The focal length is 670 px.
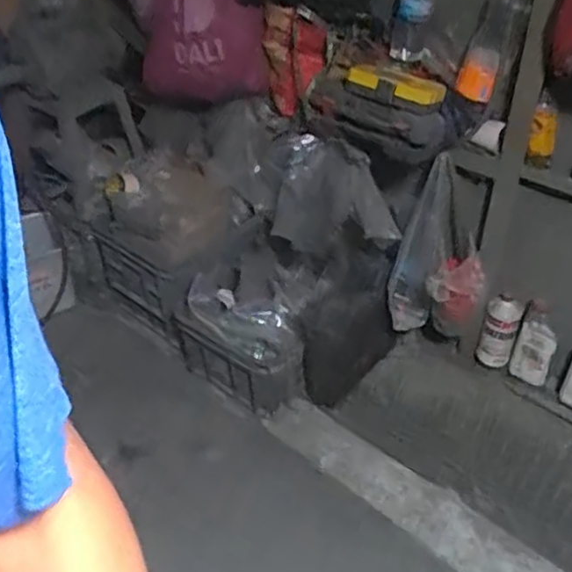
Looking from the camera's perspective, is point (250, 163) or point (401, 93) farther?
point (250, 163)

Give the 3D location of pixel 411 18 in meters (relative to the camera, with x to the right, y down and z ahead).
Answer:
(0.273, -0.581, 1.444)

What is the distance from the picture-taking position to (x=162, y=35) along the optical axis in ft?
4.912

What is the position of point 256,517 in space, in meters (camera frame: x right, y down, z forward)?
(-0.064, 0.493, 1.434)

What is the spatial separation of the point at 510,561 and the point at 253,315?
0.745m

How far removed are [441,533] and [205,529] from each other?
48.5 centimetres

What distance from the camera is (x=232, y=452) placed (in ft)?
5.040

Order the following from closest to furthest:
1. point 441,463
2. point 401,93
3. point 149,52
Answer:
1. point 401,93
2. point 149,52
3. point 441,463

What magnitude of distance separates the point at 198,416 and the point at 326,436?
31.1 cm

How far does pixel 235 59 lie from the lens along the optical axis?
1445 millimetres

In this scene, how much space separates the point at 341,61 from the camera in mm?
1388

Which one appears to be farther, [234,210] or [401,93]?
[234,210]

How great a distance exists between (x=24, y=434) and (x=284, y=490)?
4.179 ft

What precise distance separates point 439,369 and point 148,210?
83.8 cm

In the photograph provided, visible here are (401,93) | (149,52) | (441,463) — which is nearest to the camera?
(401,93)

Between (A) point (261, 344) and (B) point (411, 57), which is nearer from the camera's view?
(B) point (411, 57)

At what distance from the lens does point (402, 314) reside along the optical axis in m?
1.540

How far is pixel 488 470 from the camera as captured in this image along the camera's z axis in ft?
5.366

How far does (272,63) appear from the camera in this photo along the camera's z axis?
4.670 ft

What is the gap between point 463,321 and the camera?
1466 millimetres

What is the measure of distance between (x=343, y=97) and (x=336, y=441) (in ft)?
2.471

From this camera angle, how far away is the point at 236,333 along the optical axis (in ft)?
5.041

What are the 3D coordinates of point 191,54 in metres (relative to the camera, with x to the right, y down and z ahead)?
(-0.211, -0.516, 1.469)
